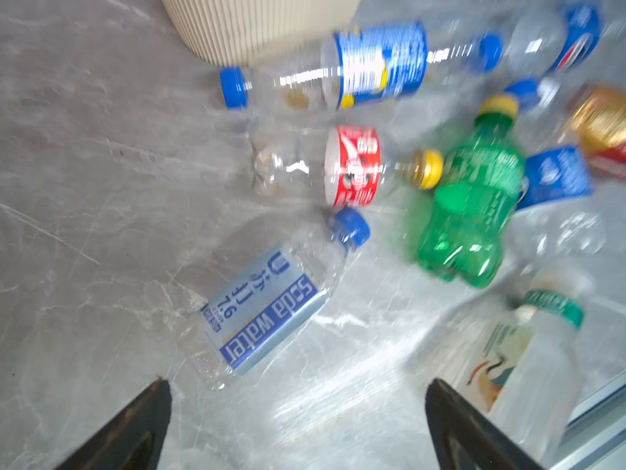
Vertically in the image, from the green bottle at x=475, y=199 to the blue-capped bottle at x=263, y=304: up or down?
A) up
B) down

B) down

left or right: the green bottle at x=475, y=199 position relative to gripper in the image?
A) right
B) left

A) right

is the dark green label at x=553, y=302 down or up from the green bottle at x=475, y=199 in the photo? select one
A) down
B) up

A) down

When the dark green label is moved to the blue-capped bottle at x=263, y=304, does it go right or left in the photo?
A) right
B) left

B) left

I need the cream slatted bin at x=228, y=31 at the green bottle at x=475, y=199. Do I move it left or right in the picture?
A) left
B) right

B) right

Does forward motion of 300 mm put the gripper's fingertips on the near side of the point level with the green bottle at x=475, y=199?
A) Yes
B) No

B) No

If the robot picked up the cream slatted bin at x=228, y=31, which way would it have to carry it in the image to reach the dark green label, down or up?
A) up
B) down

B) down

